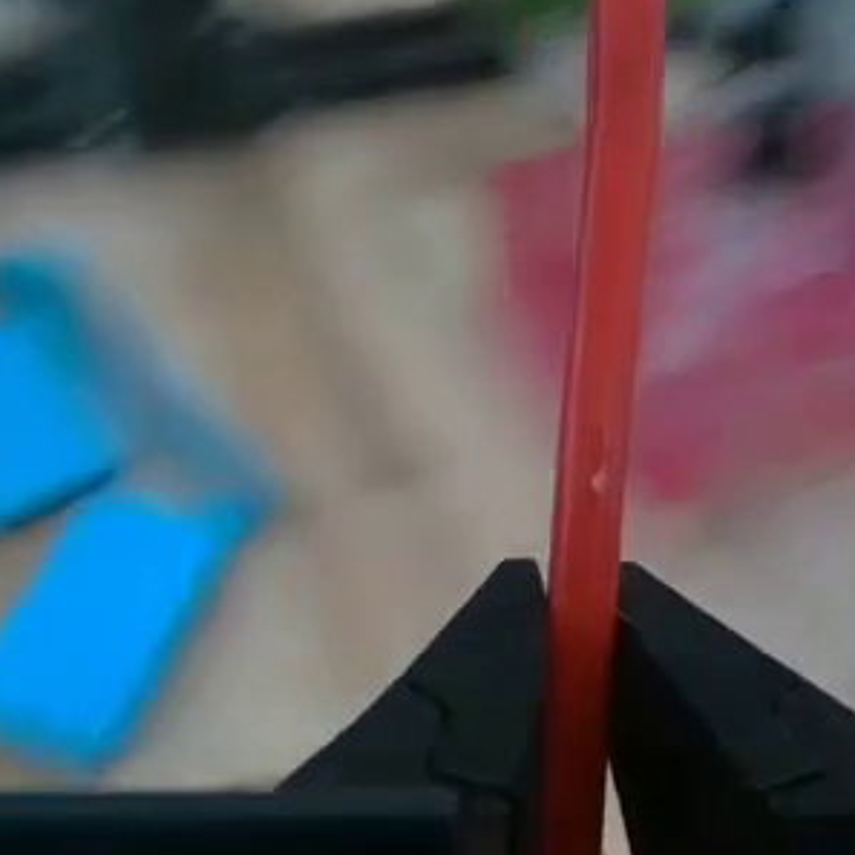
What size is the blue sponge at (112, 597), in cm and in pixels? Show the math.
True size ≈ 10.4 cm
Opposite edges: (21, 752), (166, 507)
Apparent size = √((166 - 21)² + (752 - 507)²) = 285 px
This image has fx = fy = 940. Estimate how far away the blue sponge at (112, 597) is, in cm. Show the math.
Distance from the camera = focal length · true size / apparent size = 940 · 10.4 / 285 = 34.3 cm
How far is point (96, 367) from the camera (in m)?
0.446
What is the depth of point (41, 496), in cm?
38.9
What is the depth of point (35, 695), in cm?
33.6
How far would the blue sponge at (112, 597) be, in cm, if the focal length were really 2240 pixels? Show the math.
Distance from the camera = focal length · true size / apparent size = 2240 · 10.4 / 285 = 81.7 cm
